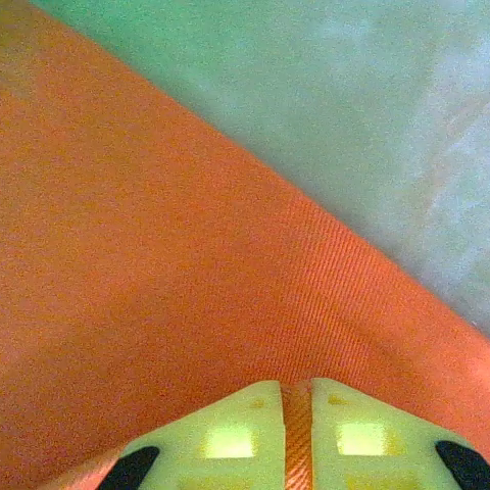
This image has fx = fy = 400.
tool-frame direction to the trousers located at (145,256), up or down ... up
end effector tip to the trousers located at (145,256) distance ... 5.8cm
